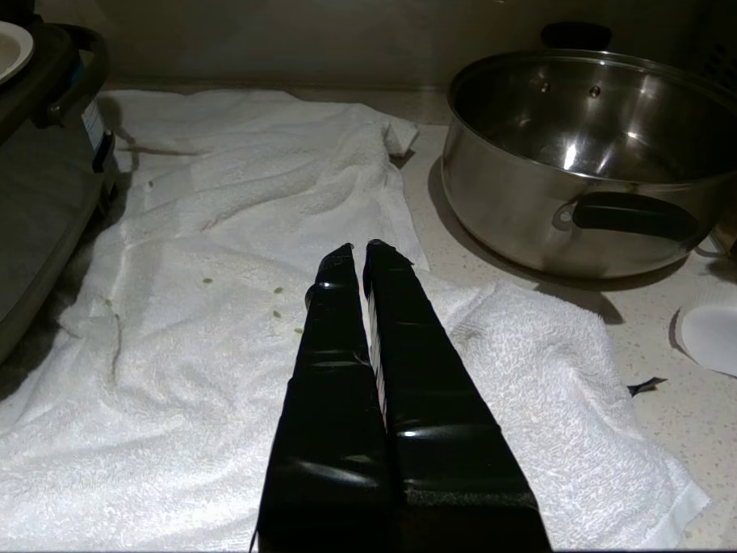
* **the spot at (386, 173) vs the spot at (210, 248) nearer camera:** The spot at (210, 248)
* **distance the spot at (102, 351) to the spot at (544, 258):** 13.6 inches
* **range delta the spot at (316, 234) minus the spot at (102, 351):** 4.6 inches
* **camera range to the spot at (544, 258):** 16.9 inches
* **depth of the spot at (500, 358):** 11.3 inches
